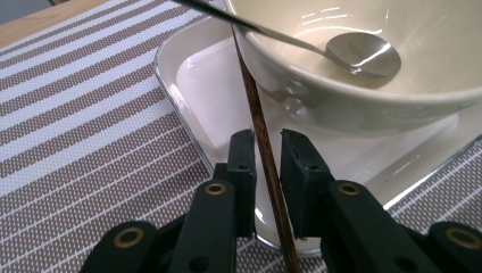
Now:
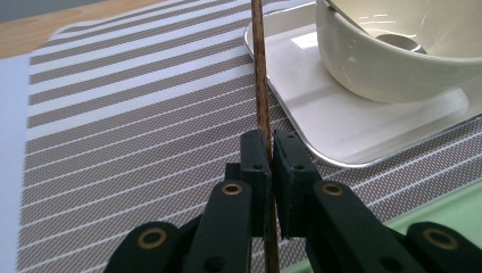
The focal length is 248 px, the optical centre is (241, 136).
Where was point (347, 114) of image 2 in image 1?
hidden
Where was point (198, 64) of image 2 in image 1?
[104, 107]
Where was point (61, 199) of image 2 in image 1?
out of view
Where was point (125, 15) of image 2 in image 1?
[11, 46]
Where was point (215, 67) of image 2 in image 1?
[126, 109]
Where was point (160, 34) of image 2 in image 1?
[55, 70]
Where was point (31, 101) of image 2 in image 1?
out of view
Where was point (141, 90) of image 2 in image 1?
[25, 159]
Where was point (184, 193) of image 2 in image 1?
out of view
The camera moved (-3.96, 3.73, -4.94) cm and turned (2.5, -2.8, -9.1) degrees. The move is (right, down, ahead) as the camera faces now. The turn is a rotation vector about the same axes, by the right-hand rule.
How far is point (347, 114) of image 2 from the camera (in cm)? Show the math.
Same point in image 1: hidden, so can't triangulate
Depth by eye ~ 18.1 cm
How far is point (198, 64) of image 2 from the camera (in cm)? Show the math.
Same point in image 1: (104, 107)
Lens distortion: small
Corrected for the turn = (104, 107) rotated by (-2.5, 2.8, 9.1) degrees = (125, 99)
Parallax in x = 125 - 198 = -73 px
Pixels from centre = 125 - 241 = -116 px
Depth = (focal length * move right - pixels from centre * move ahead) / parallax = (248 * (-3.96) - (-116) * (-4.94)) / (-73) = (-982.08 - 573.04) / (-73) = -1555.12 / (-73) = 21.3 cm
